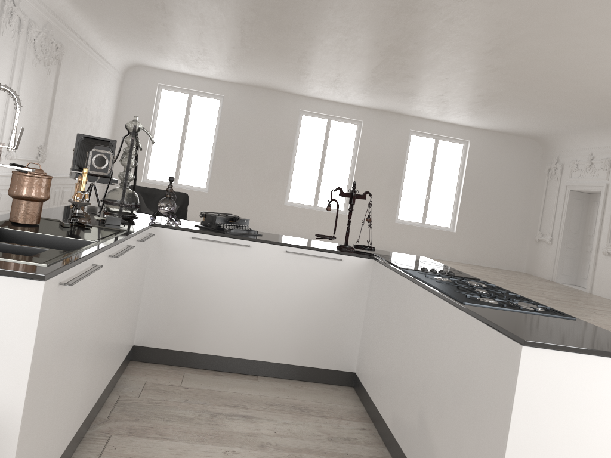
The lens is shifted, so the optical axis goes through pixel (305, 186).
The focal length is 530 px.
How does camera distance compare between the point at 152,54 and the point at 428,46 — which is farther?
the point at 152,54

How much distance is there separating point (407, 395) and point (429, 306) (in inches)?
18.4

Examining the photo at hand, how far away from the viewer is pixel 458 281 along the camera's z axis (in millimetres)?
2898

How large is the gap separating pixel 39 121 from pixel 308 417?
25.3 feet

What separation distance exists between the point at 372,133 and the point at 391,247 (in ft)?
10.5

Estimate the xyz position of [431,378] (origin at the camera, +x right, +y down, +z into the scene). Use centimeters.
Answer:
(55, 84, 231)

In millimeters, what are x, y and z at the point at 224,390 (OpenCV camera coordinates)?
(-481, 1206, 3115)

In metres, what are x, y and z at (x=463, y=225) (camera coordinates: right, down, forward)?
(4.47, 1.08, 14.90)

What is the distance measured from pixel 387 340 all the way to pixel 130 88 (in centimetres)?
1236

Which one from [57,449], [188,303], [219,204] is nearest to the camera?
[57,449]

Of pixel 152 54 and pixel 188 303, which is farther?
pixel 152 54

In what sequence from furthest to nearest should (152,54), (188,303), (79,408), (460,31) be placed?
(152,54) → (460,31) → (188,303) → (79,408)

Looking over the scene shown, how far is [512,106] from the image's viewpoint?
1146 centimetres

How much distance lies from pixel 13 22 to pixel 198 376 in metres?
6.21

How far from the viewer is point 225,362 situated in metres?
3.42

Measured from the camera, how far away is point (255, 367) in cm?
345

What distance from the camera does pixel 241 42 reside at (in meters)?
9.83

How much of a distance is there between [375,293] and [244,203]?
1096cm

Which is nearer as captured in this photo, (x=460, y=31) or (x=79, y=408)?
(x=79, y=408)

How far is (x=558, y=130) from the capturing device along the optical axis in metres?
13.3

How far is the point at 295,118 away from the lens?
14.3 metres

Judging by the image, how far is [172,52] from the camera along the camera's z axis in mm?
11664

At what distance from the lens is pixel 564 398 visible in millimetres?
1688
